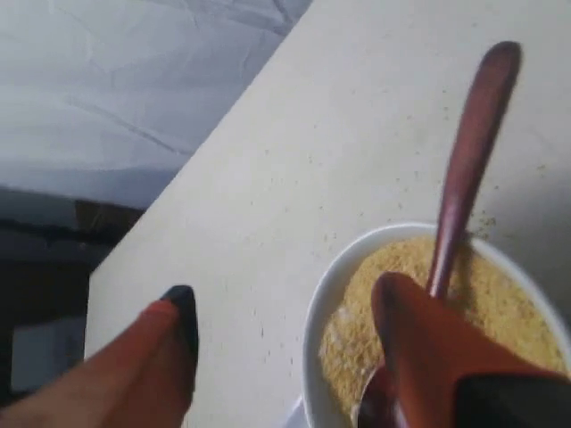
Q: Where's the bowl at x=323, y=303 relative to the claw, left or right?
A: Right.
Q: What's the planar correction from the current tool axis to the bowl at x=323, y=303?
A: Right: 0.7in, down: 1.9in.
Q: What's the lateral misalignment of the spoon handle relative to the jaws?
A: Right: 2.4in.
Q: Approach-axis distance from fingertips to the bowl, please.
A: 3.1in.
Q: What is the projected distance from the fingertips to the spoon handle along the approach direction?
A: 1.8in.
